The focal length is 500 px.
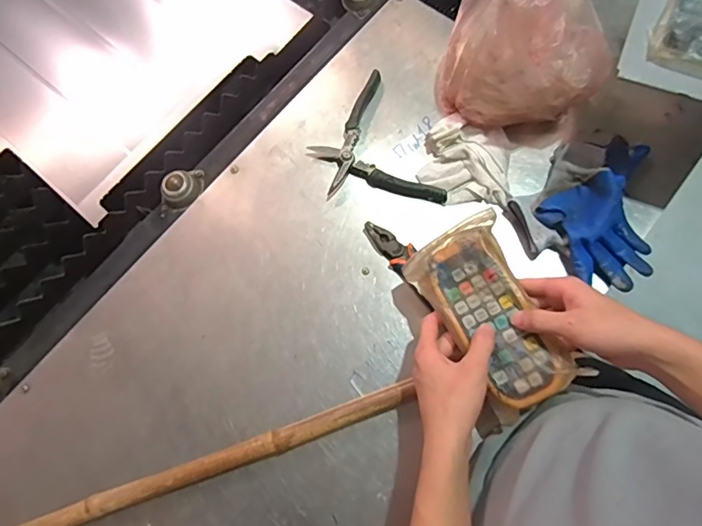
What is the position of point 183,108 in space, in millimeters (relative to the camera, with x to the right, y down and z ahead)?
(-251, -234, 743)

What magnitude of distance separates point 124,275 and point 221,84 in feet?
1.040

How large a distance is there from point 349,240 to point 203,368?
0.250 metres

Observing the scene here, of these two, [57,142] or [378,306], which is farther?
[57,142]

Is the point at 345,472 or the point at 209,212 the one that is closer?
the point at 345,472

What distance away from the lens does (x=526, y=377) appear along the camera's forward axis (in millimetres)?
519

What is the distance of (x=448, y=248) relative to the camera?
0.556m

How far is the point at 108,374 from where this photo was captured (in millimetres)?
651

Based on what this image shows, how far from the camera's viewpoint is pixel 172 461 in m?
0.618

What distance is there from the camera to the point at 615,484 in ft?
1.139

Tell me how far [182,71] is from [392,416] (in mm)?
587

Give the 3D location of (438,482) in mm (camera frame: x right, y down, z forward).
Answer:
(79, 197, 459)

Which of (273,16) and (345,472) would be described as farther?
(273,16)

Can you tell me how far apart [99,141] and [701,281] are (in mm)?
1529

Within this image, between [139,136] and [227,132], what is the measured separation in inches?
5.02

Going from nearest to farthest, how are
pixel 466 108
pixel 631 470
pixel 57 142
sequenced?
pixel 631 470 < pixel 466 108 < pixel 57 142

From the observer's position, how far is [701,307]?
139.9cm

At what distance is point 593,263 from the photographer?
620 millimetres

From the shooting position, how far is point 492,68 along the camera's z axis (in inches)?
23.57

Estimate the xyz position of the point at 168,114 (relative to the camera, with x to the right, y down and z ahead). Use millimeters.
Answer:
(-271, -223, 739)

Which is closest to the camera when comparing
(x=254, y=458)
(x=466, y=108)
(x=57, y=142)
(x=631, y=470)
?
(x=631, y=470)

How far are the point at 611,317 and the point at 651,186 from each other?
0.284 m

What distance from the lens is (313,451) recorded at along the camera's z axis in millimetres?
605
